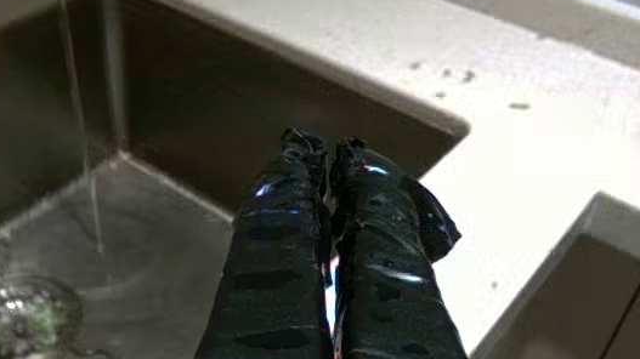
- What is the true 3D distance from the spot at pixel x=366, y=64 to the spot at pixel x=21, y=178? Roughly is fine. Reply in plain English.
- roughly 37cm
- What is the true 3D distance from the spot at pixel x=295, y=23 to the spot at pixel x=51, y=217? Roughly is fine. Reply in plain English.
- roughly 32cm
- What is the true 3D distance from the spot at pixel x=245, y=138 to the spot at pixel x=390, y=70? Roughly is fine. Reply in plain English.
- roughly 17cm
- Distance of the spot at pixel x=51, y=217 from camera < 50cm? Return a boolean.
- False
- If I'm looking through this camera, how far away is the spot at pixel x=295, y=23? Roughly is fine. Reply in plain English.
- Somewhere near 72cm.
- Check which of the spot at pixel x=21, y=178 and the spot at pixel x=390, y=70 is farther from the camera. Reply in plain English.
- The spot at pixel x=21, y=178 is further.
- Depth estimate for the spot at pixel x=245, y=138, please. Roughly is fine. Reply in plain English.
- It's roughly 77cm from the lens.
